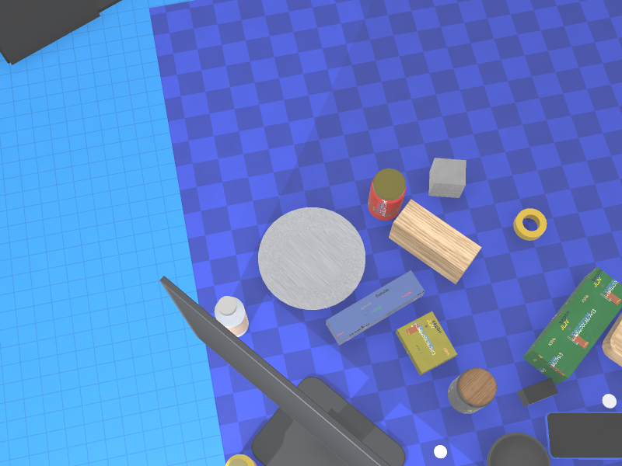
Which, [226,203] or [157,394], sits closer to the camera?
[226,203]

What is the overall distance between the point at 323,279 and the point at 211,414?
3.119 feet

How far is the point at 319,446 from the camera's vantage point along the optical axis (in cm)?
132.7

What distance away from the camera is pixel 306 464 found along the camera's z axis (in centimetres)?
131.8

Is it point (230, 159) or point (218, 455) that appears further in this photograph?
point (218, 455)

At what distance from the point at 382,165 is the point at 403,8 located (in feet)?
1.161

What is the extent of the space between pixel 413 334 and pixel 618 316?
1.221ft

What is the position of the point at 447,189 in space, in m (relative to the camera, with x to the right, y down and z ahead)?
(0.248, -0.080, 1.447)

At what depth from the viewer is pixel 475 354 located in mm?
1388

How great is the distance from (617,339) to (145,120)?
1642mm

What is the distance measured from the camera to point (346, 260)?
1436mm

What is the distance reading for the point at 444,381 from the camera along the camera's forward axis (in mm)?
1373

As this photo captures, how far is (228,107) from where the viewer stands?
1543 millimetres

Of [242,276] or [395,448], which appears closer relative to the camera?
[395,448]

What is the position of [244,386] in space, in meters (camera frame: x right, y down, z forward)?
(-0.115, 0.264, 1.369)

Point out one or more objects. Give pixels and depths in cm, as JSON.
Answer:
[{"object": "coin", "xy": [609, 401], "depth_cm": 136.0}, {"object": "box", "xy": [426, 342], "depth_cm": 136.7}]

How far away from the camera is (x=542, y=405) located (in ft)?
4.462

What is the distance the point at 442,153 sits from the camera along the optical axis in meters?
1.513
